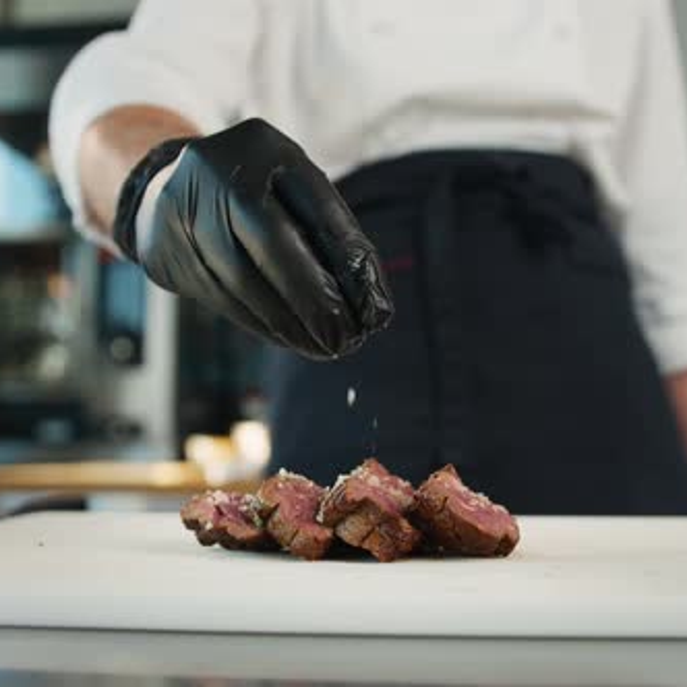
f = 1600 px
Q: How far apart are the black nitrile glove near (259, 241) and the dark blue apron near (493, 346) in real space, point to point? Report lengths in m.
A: Roughly 0.43 meters.
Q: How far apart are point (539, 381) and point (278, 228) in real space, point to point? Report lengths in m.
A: Roughly 0.46 meters.
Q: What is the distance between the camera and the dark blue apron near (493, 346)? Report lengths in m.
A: Roughly 1.30 meters.
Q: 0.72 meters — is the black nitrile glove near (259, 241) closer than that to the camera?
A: No.
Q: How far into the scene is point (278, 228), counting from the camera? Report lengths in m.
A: Roughly 0.90 meters.
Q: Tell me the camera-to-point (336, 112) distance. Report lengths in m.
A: Roughly 1.36 meters.
